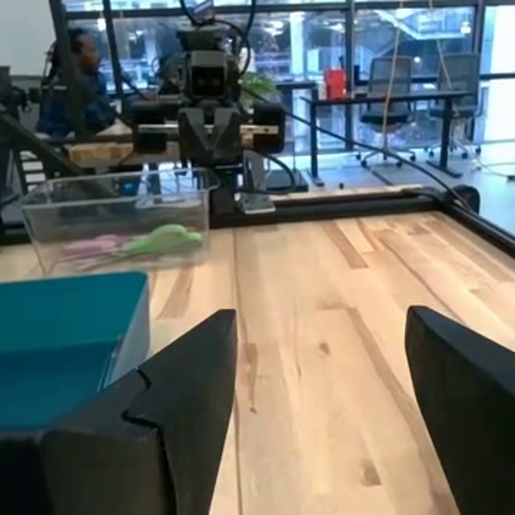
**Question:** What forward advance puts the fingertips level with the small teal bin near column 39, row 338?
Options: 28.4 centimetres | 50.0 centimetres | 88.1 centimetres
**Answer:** 28.4 centimetres

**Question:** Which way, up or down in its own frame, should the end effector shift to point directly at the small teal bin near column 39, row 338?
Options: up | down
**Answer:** down

